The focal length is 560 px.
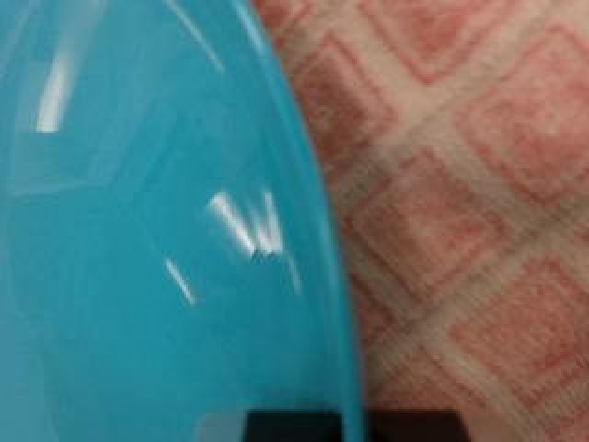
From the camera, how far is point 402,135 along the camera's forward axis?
81mm

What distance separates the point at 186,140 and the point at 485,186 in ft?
0.163

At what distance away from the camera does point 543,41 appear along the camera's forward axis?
0.071 meters

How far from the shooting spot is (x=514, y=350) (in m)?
0.079

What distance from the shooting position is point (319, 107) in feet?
0.285

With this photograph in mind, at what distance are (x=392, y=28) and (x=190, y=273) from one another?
0.171 ft

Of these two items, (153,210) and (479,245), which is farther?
(153,210)

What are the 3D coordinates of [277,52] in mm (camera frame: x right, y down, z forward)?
(-4, -26, 89)

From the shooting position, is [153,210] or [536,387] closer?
[536,387]

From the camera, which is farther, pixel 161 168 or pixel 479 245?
pixel 161 168

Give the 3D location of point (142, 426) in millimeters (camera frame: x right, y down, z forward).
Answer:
(-31, 39, 107)

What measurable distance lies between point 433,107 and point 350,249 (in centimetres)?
2.4

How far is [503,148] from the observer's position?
0.245 ft

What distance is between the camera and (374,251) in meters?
0.085

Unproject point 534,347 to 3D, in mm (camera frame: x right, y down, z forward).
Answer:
(32, 18, 78)

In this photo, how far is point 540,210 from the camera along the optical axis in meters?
0.074

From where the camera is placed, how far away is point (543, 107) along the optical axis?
2.83 inches

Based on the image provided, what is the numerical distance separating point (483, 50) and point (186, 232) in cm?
5.6

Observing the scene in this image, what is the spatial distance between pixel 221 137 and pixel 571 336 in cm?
6.0

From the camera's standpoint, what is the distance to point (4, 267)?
0.119 metres

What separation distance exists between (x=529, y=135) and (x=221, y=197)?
0.048 meters
